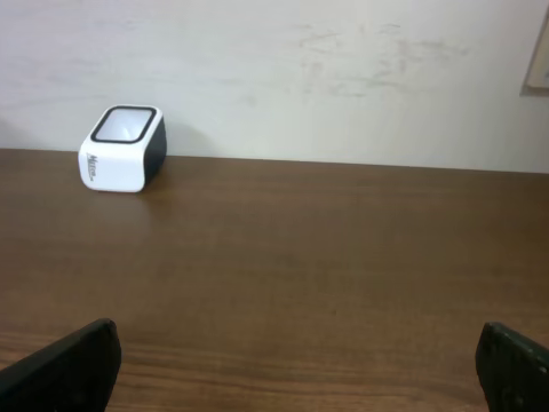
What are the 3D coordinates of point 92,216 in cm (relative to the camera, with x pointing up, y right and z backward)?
(-1.3, -22.4, -46.9)

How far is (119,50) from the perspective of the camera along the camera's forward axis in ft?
1.880

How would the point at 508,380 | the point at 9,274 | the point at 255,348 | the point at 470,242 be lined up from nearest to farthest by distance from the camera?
the point at 508,380
the point at 255,348
the point at 9,274
the point at 470,242

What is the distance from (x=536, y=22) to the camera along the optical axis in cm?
50.9

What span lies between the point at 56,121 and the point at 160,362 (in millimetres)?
514

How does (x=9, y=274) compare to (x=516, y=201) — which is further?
(x=516, y=201)

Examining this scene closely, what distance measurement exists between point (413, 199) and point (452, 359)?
27.0cm

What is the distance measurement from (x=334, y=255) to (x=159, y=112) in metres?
0.347

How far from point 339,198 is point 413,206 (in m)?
0.102

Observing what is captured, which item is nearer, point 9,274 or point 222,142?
point 9,274

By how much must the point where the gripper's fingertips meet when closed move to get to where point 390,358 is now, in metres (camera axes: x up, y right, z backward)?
(-0.087, 0.087, -0.194)

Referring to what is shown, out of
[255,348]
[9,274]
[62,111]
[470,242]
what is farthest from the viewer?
[62,111]

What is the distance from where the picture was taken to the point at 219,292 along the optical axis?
354 millimetres

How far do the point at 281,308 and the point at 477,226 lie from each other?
0.289m

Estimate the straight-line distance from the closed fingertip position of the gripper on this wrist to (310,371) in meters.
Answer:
0.208

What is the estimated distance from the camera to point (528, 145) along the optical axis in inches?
23.48

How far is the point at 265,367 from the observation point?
283 millimetres

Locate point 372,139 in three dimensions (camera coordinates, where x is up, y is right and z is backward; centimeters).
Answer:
(11.1, 16.4, -60.9)

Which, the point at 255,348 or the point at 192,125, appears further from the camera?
the point at 192,125

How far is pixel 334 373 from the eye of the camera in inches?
10.95

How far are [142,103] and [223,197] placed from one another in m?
0.229

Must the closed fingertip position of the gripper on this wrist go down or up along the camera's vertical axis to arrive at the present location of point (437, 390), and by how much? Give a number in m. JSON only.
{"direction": "down", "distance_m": 0.101}

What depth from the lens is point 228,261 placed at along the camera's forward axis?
0.396m

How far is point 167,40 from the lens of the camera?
0.560 meters

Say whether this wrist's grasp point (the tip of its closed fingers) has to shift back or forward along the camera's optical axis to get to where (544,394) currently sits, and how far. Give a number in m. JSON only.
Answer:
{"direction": "back", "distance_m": 0.028}

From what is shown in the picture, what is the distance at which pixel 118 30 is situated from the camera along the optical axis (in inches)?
21.99

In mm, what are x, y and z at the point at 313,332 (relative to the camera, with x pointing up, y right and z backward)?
(-107, 34, -312)
